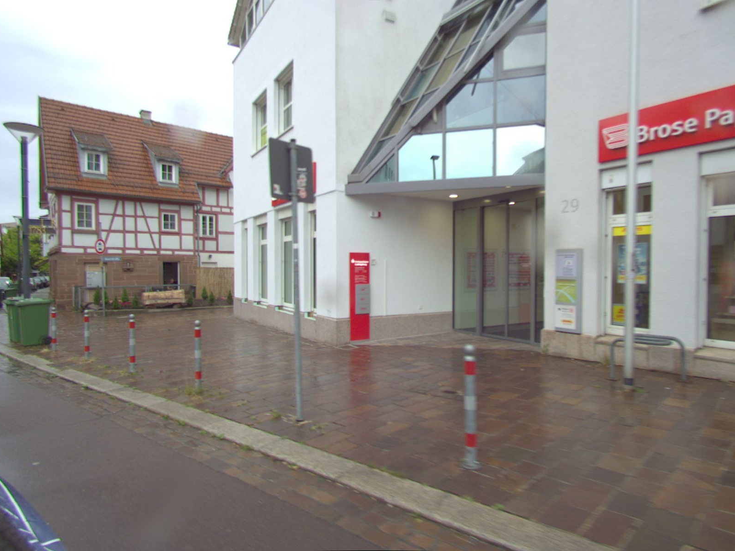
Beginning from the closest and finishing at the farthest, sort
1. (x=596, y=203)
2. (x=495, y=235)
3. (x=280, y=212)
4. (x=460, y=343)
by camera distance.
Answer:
(x=596, y=203) → (x=460, y=343) → (x=495, y=235) → (x=280, y=212)

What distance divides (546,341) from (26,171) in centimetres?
1254

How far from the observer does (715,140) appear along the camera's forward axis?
5.92 m

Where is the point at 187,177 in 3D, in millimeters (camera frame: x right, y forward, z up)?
(-10283, 26395, 5483)

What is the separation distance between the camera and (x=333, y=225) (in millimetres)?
9442

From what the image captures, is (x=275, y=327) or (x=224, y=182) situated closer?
(x=275, y=327)

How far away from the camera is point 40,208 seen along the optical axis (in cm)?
2816

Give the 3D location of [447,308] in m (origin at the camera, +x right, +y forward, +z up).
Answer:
(1.90, 10.84, -0.77)

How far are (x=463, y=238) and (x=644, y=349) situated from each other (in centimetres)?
516

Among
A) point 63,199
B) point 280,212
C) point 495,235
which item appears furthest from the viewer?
point 63,199

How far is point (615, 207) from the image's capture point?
7.26 metres

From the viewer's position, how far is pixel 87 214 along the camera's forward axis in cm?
2630

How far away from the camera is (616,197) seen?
7.28m

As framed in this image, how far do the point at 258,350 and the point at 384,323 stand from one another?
20.1 ft

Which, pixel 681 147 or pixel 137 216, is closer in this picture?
pixel 681 147

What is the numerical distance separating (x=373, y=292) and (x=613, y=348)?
4671 mm

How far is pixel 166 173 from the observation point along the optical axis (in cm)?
2900

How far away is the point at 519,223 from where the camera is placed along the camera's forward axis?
39.7 ft

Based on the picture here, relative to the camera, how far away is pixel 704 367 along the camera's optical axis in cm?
606

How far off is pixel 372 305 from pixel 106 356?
519 cm

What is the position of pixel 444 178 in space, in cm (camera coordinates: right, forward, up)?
(149, 873, 179)

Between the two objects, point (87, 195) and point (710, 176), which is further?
point (87, 195)

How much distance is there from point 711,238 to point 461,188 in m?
4.46
